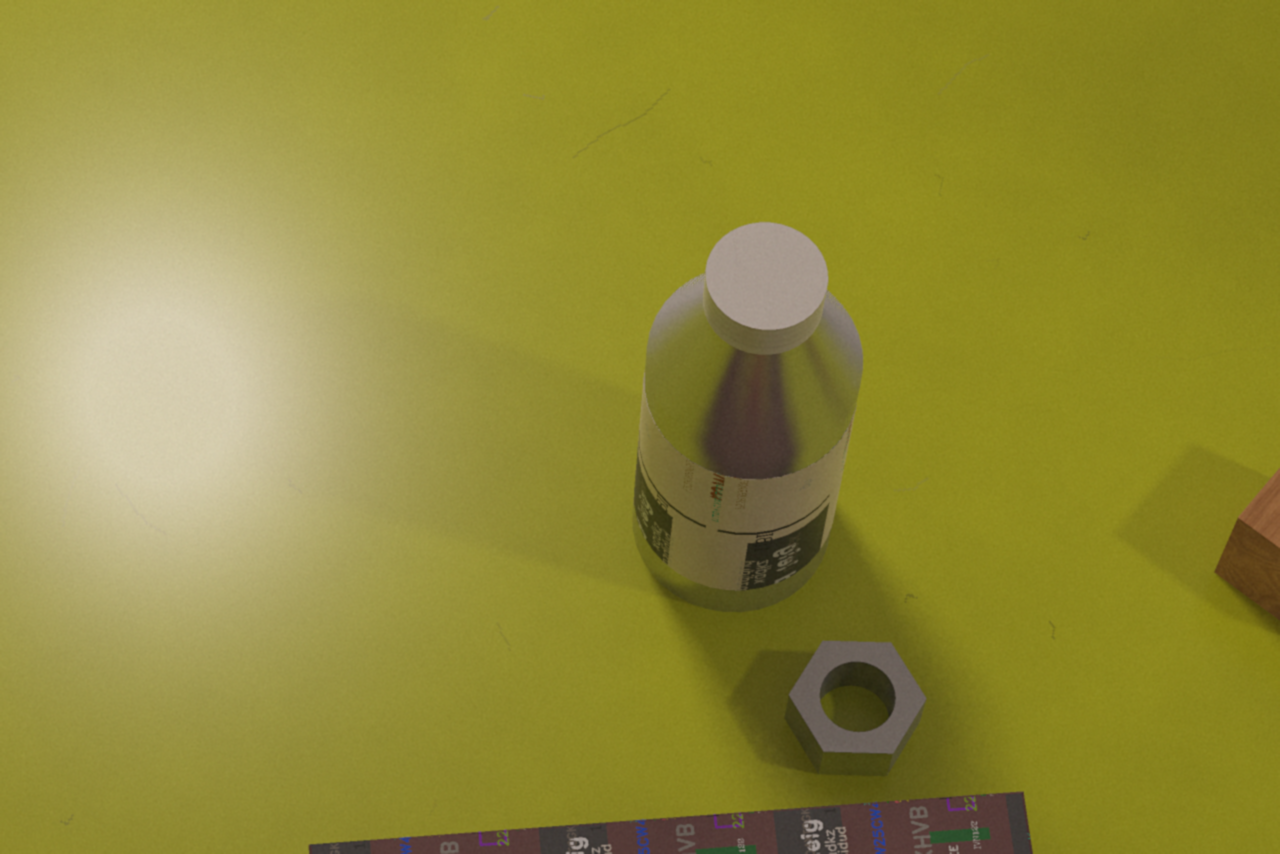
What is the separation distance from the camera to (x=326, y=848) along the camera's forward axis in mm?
919

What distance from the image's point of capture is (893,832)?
0.927 meters

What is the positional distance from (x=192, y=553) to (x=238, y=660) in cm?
3.5

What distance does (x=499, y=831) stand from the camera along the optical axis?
0.923 meters

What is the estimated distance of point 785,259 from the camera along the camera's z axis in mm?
882

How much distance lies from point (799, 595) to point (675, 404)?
4.30 inches

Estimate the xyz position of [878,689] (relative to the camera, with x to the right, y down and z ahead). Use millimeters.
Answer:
(65, 71, 980)

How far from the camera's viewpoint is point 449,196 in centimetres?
104.9

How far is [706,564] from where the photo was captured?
96.8 cm

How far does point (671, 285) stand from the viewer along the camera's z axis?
40.91 inches

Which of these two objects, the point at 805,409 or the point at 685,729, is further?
the point at 685,729

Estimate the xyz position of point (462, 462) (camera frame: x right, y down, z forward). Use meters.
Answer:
(-0.050, 0.010, 1.011)

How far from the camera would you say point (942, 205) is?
41.52 inches

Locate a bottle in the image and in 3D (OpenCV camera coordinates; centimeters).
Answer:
[745,423], at (2.6, -0.1, 90.0)

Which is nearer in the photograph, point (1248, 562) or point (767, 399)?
point (767, 399)

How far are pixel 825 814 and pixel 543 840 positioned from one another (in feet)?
0.240

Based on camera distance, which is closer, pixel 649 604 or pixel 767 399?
pixel 767 399

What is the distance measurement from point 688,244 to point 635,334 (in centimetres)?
3.4
